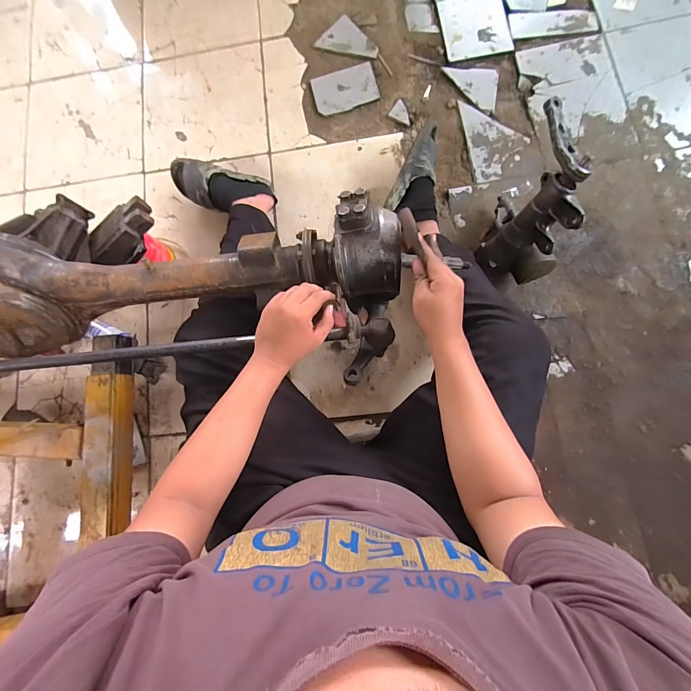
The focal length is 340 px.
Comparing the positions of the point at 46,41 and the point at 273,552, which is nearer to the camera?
the point at 273,552

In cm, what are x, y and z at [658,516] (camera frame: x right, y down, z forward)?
(68.8, 37.7, 74.3)

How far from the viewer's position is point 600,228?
0.85m

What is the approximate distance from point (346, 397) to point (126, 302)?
0.54 m

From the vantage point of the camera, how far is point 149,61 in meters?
1.05

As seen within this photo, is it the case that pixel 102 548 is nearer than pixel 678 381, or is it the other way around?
pixel 102 548

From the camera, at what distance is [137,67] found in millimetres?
1048

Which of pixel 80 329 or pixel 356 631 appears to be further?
pixel 80 329

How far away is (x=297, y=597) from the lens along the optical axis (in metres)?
0.24

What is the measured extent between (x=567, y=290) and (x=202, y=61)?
1236 millimetres

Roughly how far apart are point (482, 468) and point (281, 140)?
100.0 cm

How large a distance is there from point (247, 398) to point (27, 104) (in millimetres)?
1310

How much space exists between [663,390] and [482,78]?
928 mm

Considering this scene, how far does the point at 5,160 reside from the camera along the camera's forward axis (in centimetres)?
105.0

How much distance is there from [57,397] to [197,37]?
114.2 cm

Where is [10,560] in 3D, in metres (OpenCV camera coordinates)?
(-0.885, 0.568, 0.892)

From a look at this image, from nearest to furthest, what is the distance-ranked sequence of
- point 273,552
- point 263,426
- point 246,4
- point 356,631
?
point 356,631, point 273,552, point 263,426, point 246,4

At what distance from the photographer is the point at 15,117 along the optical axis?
1.05m

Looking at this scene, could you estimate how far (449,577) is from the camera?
265 millimetres

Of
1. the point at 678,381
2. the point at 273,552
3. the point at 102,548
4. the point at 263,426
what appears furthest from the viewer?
the point at 678,381

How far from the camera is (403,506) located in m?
0.42

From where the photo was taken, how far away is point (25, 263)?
60.5cm

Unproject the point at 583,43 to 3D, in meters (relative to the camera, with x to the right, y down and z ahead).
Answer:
(0.628, -0.796, 0.891)
